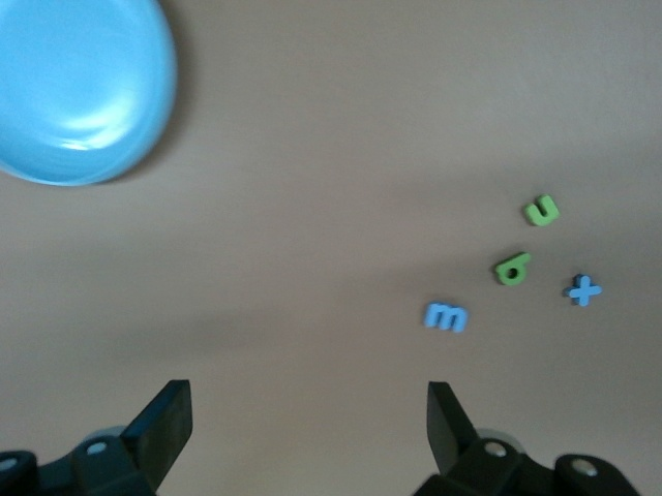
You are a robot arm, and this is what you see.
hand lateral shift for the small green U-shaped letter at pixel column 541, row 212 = right 20.2 cm
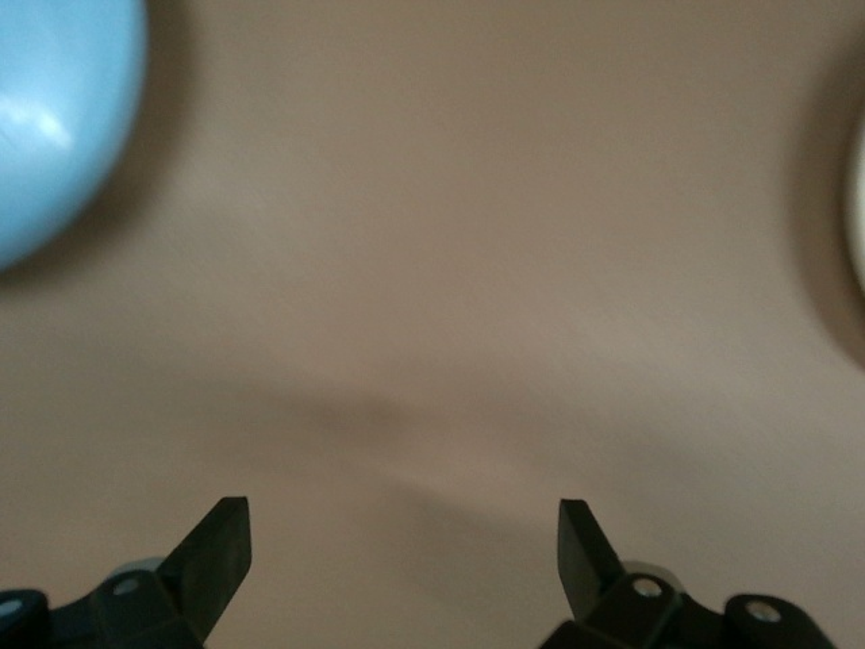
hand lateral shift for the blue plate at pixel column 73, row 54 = left 13.2 cm
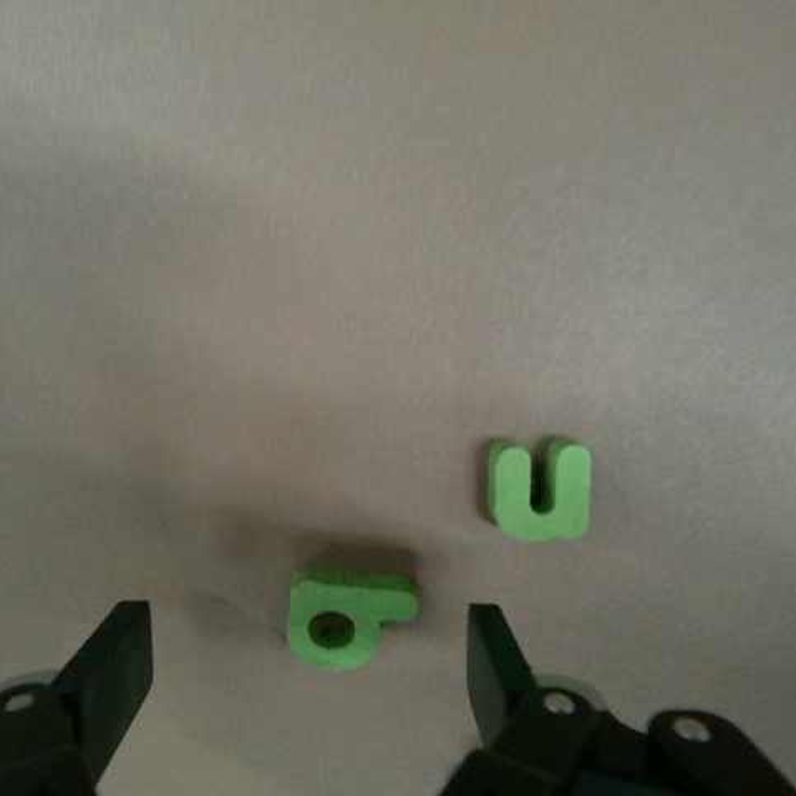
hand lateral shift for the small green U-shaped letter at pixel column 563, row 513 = right 6.2 cm
